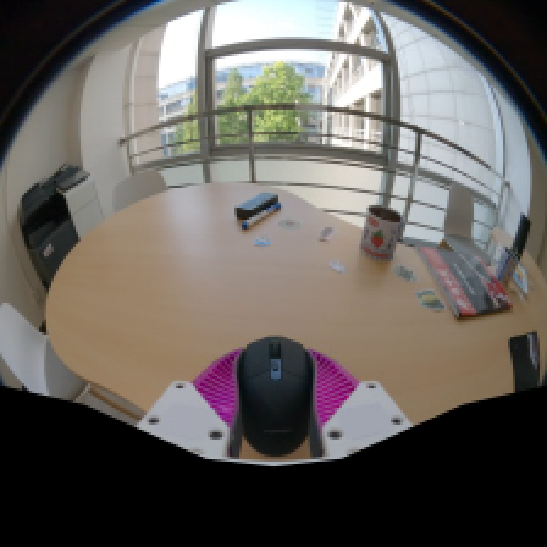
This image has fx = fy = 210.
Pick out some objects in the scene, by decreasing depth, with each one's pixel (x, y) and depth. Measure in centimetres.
- white chair: [142, 184], 100.5 cm
- small sticker: [286, 223], 48.6 cm
- small sticker: [326, 235], 44.0 cm
- small sticker: [406, 274], 33.6 cm
- strawberry mug: [384, 225], 32.6 cm
- small sticker: [428, 299], 28.7 cm

